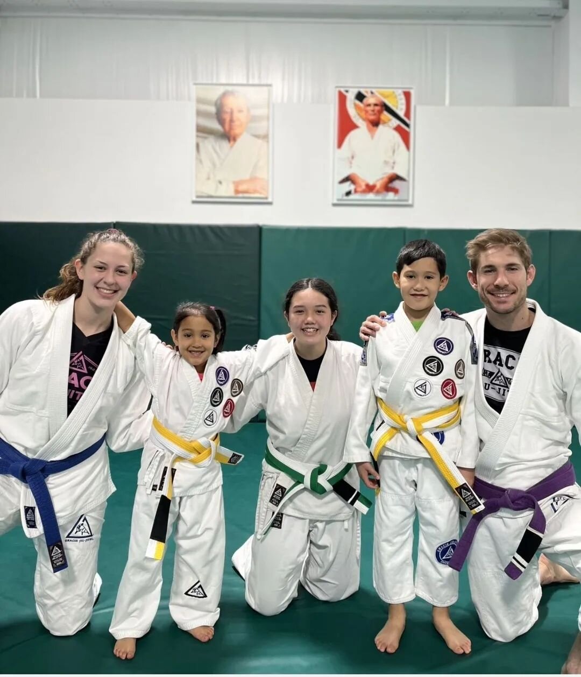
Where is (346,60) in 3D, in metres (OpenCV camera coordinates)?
(0.61, -3.03, 6.03)

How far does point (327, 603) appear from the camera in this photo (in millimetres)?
2396

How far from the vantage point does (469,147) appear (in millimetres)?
5941

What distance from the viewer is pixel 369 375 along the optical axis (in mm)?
2248

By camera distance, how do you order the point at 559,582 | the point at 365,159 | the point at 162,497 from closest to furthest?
the point at 162,497
the point at 559,582
the point at 365,159

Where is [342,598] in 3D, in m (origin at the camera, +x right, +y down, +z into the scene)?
(0.23, 1.14, 2.42)

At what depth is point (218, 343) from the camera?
2.20 meters

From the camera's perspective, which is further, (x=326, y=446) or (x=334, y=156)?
(x=334, y=156)

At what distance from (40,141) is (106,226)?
116cm

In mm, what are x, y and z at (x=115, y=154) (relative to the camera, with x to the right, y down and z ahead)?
(-1870, -1974, 5918)

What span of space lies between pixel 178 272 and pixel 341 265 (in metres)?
1.74

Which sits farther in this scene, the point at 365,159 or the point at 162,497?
the point at 365,159

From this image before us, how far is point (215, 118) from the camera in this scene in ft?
19.3

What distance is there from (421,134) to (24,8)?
4503mm

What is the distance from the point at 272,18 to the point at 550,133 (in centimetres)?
323

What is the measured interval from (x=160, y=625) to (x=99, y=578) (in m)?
0.43

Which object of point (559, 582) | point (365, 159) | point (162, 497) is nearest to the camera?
point (162, 497)

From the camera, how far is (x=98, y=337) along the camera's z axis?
7.24 feet

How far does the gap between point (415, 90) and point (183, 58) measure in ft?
8.38

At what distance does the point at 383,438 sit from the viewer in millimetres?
2166

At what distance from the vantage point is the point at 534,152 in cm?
595

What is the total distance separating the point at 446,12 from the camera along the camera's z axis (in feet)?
19.5

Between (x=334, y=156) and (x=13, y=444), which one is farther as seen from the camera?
(x=334, y=156)
